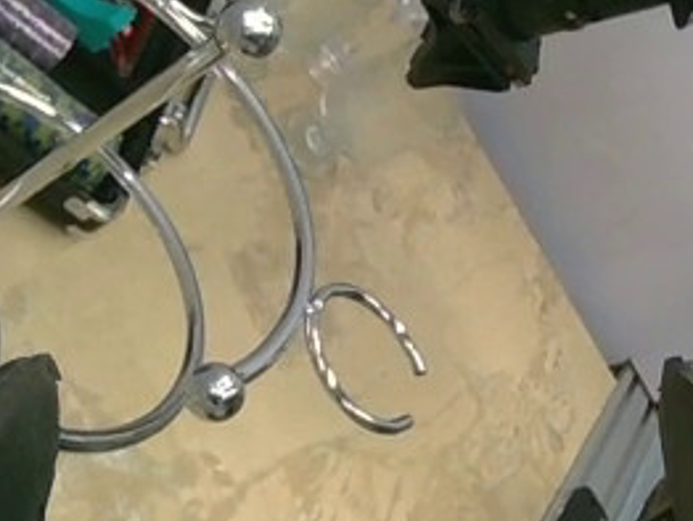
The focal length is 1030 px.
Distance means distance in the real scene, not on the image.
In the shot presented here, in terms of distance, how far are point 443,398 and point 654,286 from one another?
0.296 m

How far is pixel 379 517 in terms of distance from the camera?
2.150 ft

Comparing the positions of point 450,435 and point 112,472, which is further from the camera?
point 450,435

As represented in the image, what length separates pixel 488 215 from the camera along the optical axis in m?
0.918

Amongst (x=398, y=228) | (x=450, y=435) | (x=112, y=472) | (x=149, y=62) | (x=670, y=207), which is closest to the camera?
(x=112, y=472)

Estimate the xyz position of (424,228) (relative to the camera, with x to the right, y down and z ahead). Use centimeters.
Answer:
(6.4, -2.6, 82.9)

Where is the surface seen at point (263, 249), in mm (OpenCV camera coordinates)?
(-53, -7, 672)

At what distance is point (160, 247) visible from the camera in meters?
0.604

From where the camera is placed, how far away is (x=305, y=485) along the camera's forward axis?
0.619 metres

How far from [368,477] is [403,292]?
0.160m

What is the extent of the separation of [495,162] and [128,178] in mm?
671

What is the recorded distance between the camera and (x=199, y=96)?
67.4 cm

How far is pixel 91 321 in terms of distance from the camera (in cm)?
54.9

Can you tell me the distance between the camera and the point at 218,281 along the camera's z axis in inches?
24.80

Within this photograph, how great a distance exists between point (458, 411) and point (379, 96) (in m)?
0.268

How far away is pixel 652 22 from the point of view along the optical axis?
0.861 meters

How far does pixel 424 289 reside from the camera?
2.608 feet

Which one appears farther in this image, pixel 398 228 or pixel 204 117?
pixel 398 228

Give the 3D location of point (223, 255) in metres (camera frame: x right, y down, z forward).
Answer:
(-0.075, -0.004, 0.641)

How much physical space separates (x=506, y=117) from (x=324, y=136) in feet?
0.818

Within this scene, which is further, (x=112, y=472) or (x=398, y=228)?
(x=398, y=228)

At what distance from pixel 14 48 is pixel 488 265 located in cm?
46.6

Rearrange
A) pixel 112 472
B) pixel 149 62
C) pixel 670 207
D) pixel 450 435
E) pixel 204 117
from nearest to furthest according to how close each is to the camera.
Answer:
pixel 112 472
pixel 149 62
pixel 204 117
pixel 450 435
pixel 670 207
